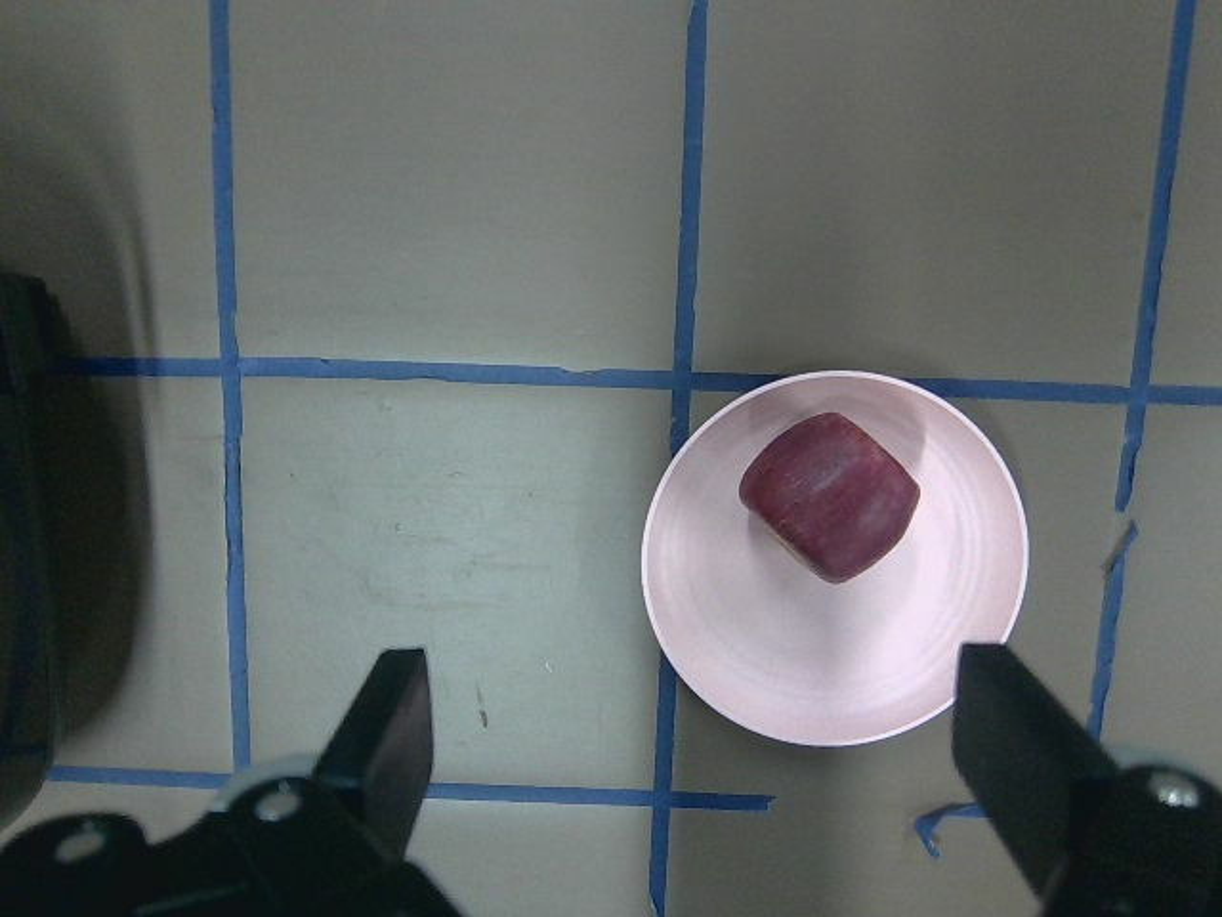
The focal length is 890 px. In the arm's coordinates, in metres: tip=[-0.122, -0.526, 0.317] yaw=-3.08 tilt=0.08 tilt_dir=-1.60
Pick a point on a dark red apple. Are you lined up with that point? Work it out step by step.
Dark red apple: at (829, 495)
Going straight down, the gripper lands at: (658, 449)
Gap right in the image ≈ 0.076 m
Gap up in the image ≈ -0.013 m
Image right, in the arm's axes = (cos(yaw), sin(yaw)) = (cos(-3.08), sin(-3.08)) = (-0.998, -0.062)
Image up, in the arm's axes = (-sin(yaw), cos(yaw)) = (0.062, -0.998)
Move = gap right × image right + gap up × image up = 0.076 × (-0.998, -0.062) + (-0.013) × (0.062, -0.998) = (-0.077, 0.008) m
Target = tip + move = (-0.122, -0.526) + (-0.077, 0.008) = (-0.199, -0.518) m
Length of the move = √((-0.077)² + 0.008²) = 0.077 m
Lined up (within 0.02 m)? 0.077 ≥ 0.02, so no
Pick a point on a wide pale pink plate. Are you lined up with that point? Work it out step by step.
Wide pale pink plate: at (755, 660)
Going straight down, the gripper lands at: (658, 449)
Gap right in the image ≈ 0.052 m
Gap up in the image ≈ -0.116 m
Image right, in the arm's axes = (cos(yaw), sin(yaw)) = (cos(-3.08), sin(-3.08)) = (-0.998, -0.062)
Image up, in the arm's axes = (-sin(yaw), cos(yaw)) = (0.062, -0.998)
Move = gap right × image right + gap up × image up = 0.052 × (-0.998, -0.062) + (-0.116) × (0.062, -0.998) = (-0.059, 0.113) m
Target = tip + move = (-0.122, -0.526) + (-0.059, 0.113) = (-0.181, -0.413) m
Length of the move = √((-0.059)² + 0.113²) = 0.127 m
Lined up (within 0.02 m)? 0.127 ≥ 0.02, so no
